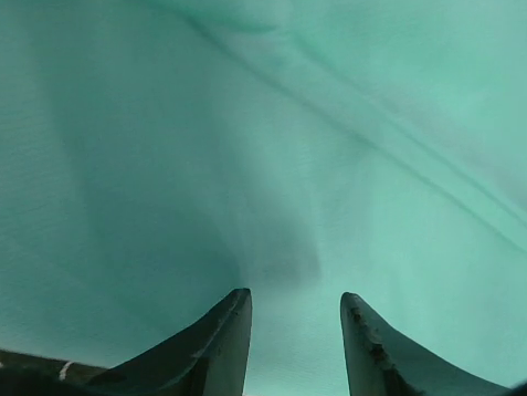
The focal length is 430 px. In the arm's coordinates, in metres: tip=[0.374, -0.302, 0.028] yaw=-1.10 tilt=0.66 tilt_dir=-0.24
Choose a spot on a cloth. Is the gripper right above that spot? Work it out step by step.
Cloth: at (425, 145)
Going straight down, the gripper lands at: (279, 285)
Gap right in the image ~ 0.066 m
Gap up in the image ~ 0.047 m
Image right, in the arm's axes = (cos(yaw), sin(yaw)) = (cos(-1.10), sin(-1.10)) = (0.454, -0.891)
Image up, in the arm's axes = (-sin(yaw), cos(yaw)) = (0.891, 0.454)
Move = gap right * image right + gap up * image up = 0.066 * (0.454, -0.891) + 0.047 * (0.891, 0.454) = (0.072, -0.037) m
Goal = tip + move = (0.374, -0.302) + (0.072, -0.037) = (0.446, -0.339) m
Length of the move = sqrt(0.072**2 + (-0.037)**2) = 0.081 m
Lined up (within 0.02 m)? 0.081 >= 0.02, so no
